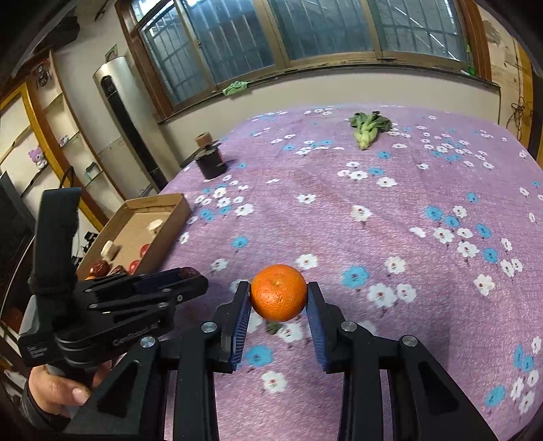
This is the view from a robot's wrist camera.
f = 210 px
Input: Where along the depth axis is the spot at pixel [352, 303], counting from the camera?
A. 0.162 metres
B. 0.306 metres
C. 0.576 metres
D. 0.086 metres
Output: A
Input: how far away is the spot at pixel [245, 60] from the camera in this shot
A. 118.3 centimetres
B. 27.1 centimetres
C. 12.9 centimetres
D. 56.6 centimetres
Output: A
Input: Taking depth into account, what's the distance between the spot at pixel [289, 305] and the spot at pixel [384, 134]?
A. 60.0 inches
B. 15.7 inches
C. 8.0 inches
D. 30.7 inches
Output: B
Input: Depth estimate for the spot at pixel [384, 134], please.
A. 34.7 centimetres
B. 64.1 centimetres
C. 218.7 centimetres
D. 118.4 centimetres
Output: A
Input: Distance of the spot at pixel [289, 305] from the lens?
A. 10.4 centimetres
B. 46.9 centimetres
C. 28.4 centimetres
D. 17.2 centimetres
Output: A
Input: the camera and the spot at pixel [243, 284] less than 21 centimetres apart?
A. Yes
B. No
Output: A
